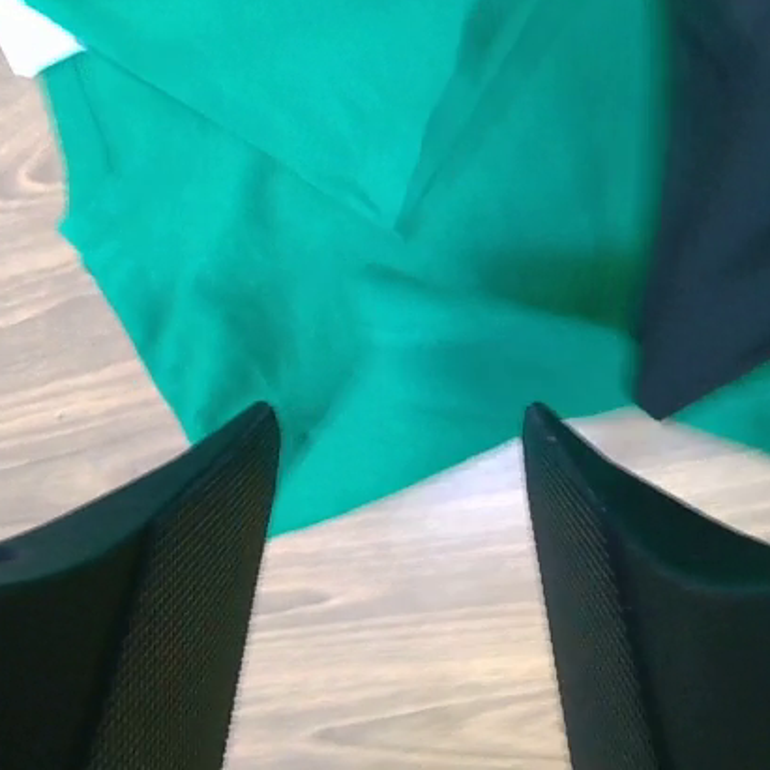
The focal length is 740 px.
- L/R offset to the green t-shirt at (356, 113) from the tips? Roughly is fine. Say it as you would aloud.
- left by two centimetres
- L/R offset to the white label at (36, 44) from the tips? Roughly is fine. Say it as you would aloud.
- left by fifteen centimetres
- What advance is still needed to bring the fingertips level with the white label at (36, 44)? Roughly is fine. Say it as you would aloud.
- nineteen centimetres
